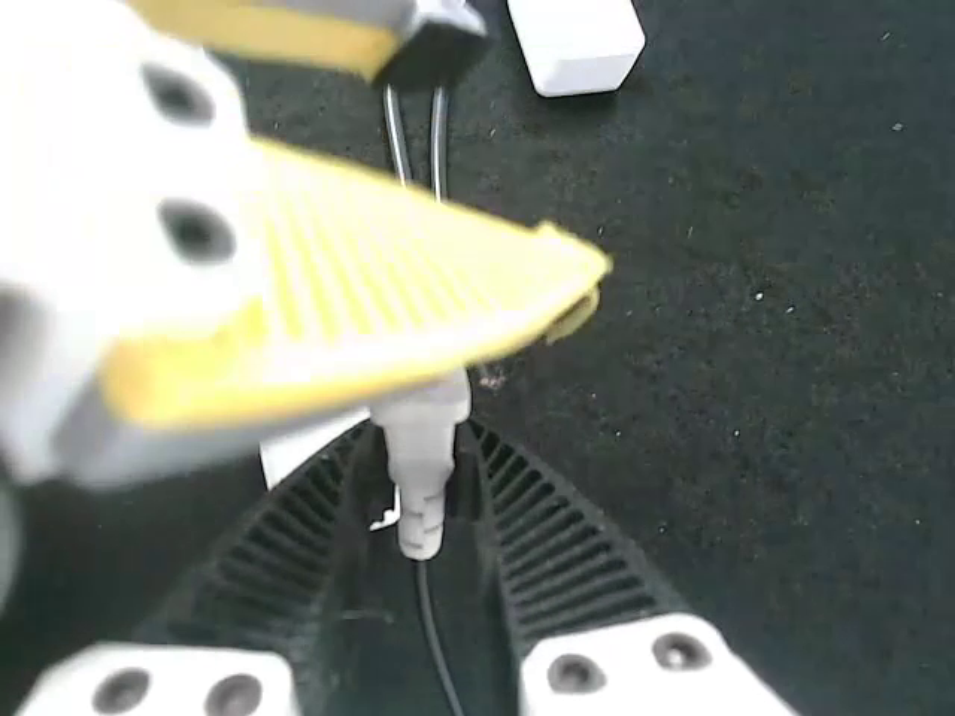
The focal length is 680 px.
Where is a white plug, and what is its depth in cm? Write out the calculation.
Position in the image: (582, 48)
Edges: (523, 48), (642, 48)
Size in the image = 642 - 523 = 119 px
Real size ≈ 3.5 cm
Distance from the camera = focal length * real size / size in the image = 680 * 3.5 / 119 = 20.0 cm
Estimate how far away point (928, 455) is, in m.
0.212
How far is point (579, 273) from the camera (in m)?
0.084
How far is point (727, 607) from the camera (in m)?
0.189
